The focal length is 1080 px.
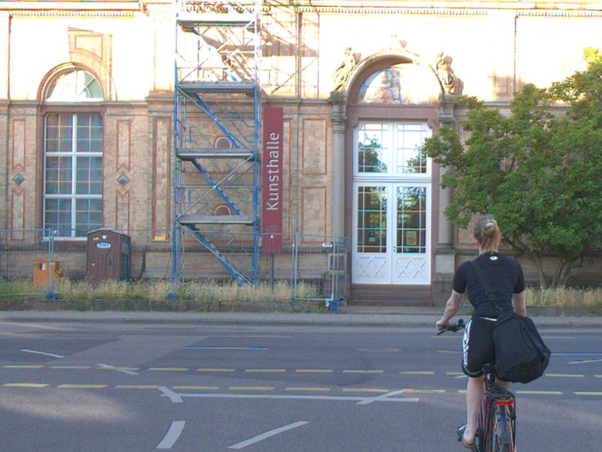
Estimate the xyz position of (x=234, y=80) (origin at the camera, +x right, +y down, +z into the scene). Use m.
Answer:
(-2.14, -4.47, 35.53)

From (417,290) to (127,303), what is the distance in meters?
9.52

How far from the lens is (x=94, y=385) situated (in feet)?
44.7

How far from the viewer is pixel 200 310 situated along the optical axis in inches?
1258

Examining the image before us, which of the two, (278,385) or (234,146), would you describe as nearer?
(278,385)

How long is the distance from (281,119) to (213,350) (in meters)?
15.3

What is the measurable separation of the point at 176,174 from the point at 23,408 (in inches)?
992

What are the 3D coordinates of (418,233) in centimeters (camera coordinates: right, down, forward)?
(395, 23, 3623)

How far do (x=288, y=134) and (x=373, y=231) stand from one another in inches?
164

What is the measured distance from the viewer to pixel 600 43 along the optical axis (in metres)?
35.6

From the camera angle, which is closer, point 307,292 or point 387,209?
point 307,292

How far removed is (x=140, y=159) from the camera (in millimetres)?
37620

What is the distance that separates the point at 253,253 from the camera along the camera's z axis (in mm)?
36328

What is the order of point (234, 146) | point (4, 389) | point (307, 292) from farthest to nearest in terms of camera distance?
point (234, 146)
point (307, 292)
point (4, 389)

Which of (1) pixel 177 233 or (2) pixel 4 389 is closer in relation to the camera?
(2) pixel 4 389

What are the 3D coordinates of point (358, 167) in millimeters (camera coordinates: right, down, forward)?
(1936, -1861, 36535)

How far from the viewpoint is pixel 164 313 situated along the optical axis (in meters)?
31.3

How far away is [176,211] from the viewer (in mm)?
36642

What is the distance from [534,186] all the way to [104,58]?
52.0 feet

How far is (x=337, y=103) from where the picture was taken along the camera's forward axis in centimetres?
3573

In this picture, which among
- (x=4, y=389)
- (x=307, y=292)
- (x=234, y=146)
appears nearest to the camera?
(x=4, y=389)

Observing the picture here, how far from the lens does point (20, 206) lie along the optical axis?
3820 cm

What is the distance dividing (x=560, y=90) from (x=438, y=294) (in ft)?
24.2
